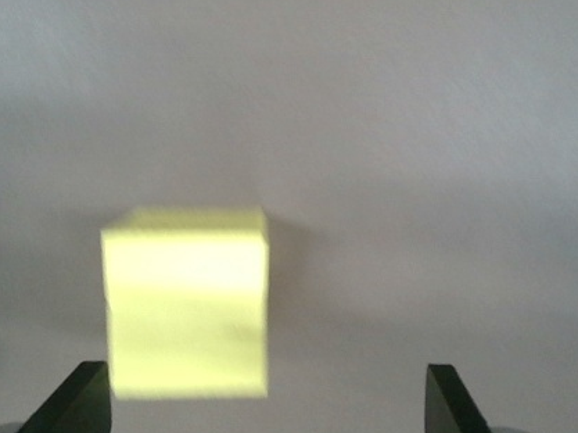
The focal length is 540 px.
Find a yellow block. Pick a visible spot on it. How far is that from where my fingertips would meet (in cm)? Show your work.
Where the fingertips would meet: pixel (267, 393), depth ≈ 16.4 cm
Yellow block: pixel (187, 268), depth ≈ 20.1 cm
Ahead = object depth - fingertip depth = 20.1 - 16.4 = 3.7 cm
Right of the fingertips ≈ -3.2 cm
Down from the fingertips ≈ -3.3 cm
Total distance = sqrt(ahead^2 + right^2 + down^2) = sqrt(3.7^2 + (-3.2)^2 + (-3.3)^2) = 5.9 cm
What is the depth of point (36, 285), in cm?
25.9
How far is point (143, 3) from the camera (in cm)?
24.5
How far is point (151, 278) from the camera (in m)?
0.20
